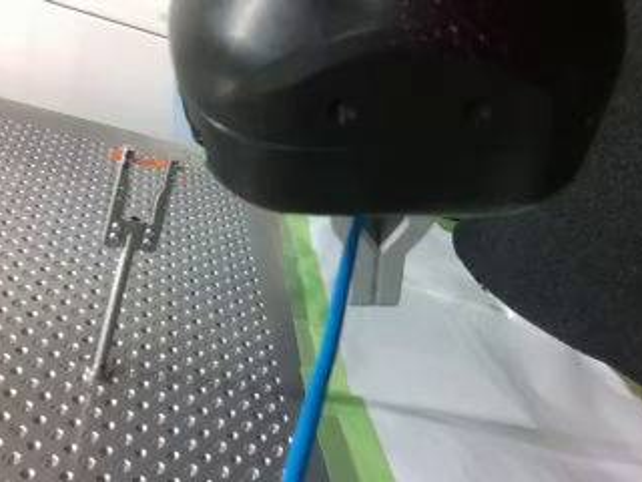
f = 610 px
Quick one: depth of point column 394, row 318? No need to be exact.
64 cm.
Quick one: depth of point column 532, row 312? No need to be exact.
79 cm.
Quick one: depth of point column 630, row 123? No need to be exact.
70 cm.
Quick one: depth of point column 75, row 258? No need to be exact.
52 cm.
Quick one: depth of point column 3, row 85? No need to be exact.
115 cm.
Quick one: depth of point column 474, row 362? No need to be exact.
63 cm.
